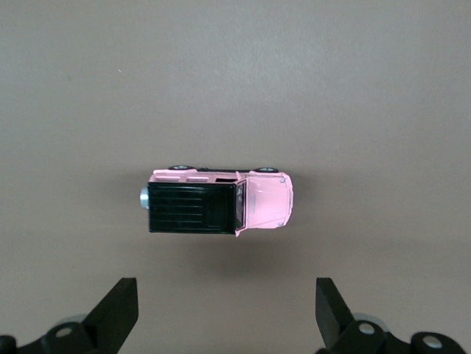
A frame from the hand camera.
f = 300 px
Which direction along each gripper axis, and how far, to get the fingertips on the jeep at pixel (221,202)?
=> 1.0 centimeters to the left; 2.8 centimeters up; 8.4 centimeters forward.
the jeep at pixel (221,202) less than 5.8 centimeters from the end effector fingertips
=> No.
